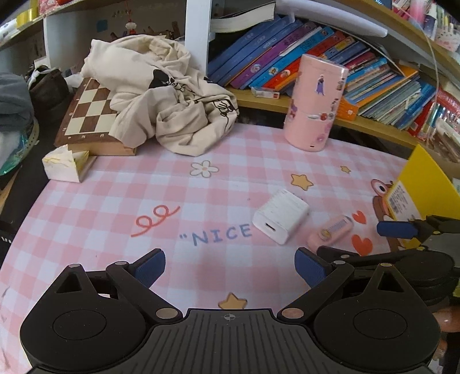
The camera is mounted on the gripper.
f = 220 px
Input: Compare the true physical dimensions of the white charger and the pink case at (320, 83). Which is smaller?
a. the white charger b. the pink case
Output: a.
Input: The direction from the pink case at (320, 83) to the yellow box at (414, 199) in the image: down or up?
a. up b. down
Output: b.
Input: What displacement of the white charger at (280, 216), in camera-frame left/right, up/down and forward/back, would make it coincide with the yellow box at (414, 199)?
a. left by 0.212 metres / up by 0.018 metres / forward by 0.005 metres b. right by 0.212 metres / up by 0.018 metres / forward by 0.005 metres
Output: b.
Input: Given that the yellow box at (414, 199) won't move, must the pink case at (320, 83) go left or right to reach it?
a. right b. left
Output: a.
